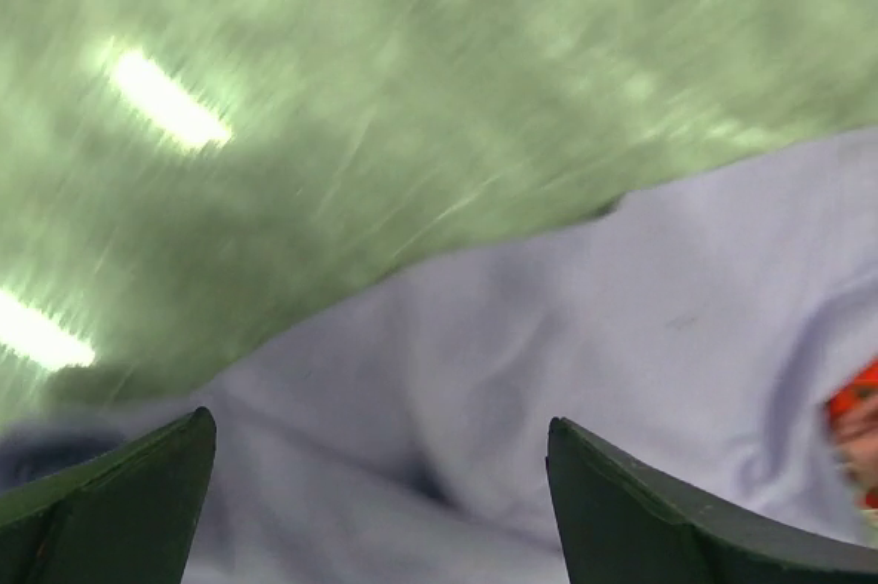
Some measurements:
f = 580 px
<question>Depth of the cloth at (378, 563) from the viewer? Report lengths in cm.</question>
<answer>19.2 cm</answer>
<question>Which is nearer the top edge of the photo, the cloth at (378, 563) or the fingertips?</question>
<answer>the fingertips</answer>
